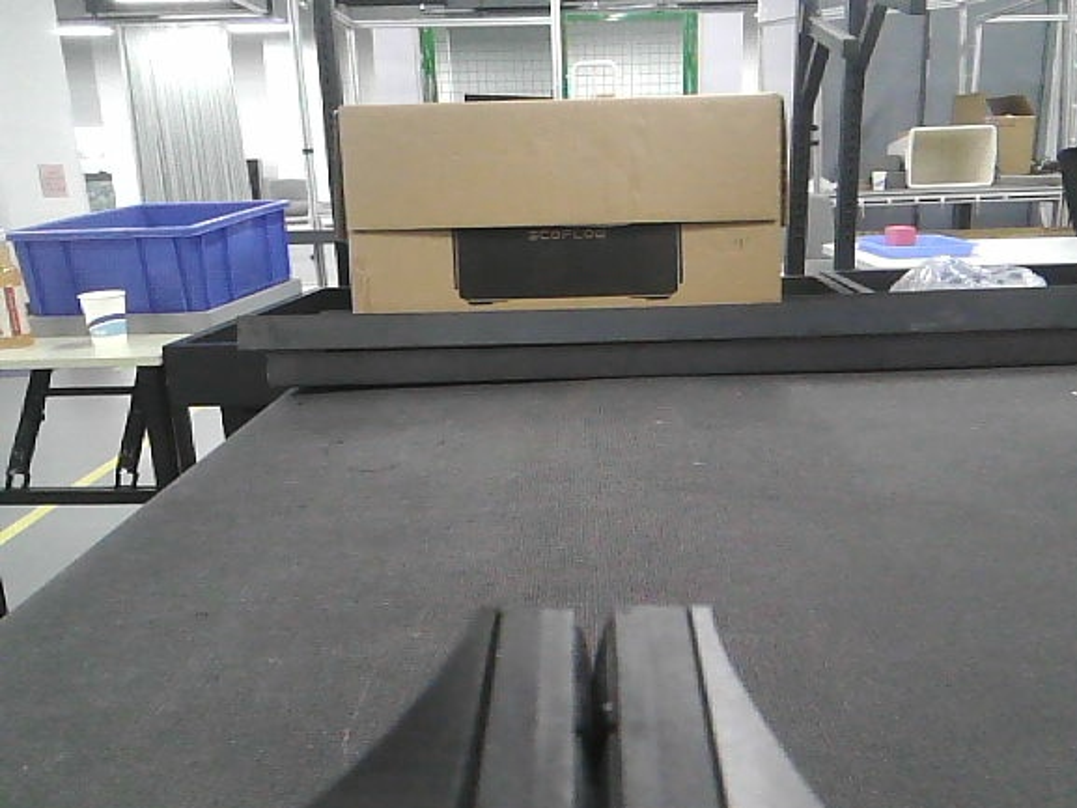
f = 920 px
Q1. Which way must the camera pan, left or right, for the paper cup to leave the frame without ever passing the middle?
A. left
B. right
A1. B

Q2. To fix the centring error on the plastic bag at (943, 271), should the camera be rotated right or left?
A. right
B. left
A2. A

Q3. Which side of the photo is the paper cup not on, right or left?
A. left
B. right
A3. B

